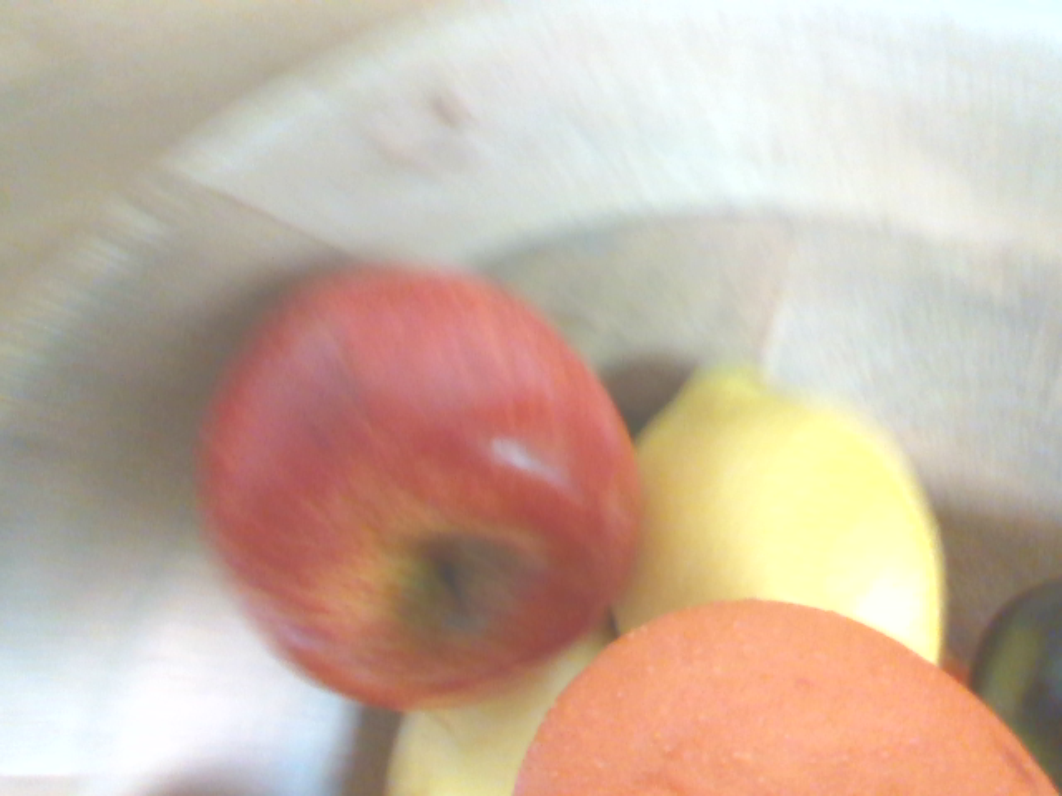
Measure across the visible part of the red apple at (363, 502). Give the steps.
Actual span ≈ 7.1 cm
Opposite edges: (232, 572), (597, 380)
Span in pixels = √((597 - 232)² + (572 - 380)²) = 412 px
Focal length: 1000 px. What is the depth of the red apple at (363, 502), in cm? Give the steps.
Distance = focal length · actual span / span in pixels = 1000 · 7.1 / 412 = 17.2 cm
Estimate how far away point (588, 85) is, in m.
0.182
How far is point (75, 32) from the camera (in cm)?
31.5
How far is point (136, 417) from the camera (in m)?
0.193
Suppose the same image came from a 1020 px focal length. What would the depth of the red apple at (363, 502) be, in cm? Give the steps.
Distance = focal length · actual span / span in pixels = 1020 · 7.1 / 412 = 17.6 cm
